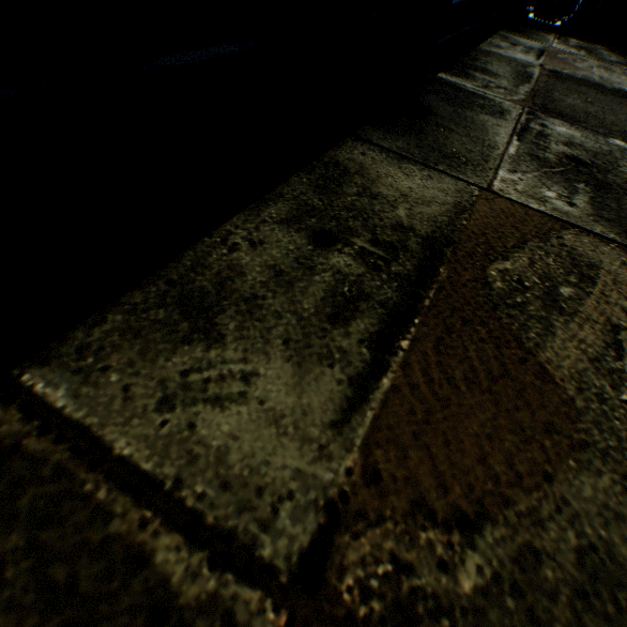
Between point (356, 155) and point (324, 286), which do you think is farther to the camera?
point (356, 155)

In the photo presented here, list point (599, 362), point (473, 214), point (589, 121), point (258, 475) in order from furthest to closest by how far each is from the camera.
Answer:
point (589, 121) > point (473, 214) > point (599, 362) > point (258, 475)

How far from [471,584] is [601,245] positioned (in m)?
3.79

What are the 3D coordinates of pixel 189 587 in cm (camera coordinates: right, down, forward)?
(-50, 111, 139)

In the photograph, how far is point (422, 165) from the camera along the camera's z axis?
425cm

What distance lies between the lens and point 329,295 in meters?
2.56

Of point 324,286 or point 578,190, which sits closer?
point 324,286

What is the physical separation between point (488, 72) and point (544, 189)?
18.6ft

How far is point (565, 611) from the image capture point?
60.1 inches

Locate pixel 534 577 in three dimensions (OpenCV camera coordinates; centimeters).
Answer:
(104, 124, 160)

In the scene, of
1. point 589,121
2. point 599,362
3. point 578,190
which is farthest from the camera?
point 589,121

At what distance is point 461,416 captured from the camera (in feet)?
6.83

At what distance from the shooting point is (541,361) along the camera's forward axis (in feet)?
8.12

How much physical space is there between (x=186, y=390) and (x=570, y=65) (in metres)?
14.5

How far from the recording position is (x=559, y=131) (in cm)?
605

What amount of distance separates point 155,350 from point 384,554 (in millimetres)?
1621

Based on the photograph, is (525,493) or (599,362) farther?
(599,362)

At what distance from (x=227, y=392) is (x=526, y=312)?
2.44 meters

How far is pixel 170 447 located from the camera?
1.72 m

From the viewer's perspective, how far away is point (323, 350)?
2.24 metres

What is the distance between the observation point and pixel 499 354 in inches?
96.5

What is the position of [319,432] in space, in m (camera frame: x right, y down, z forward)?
(0.03, 0.66, 1.88)

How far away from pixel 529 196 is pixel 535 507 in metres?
3.73
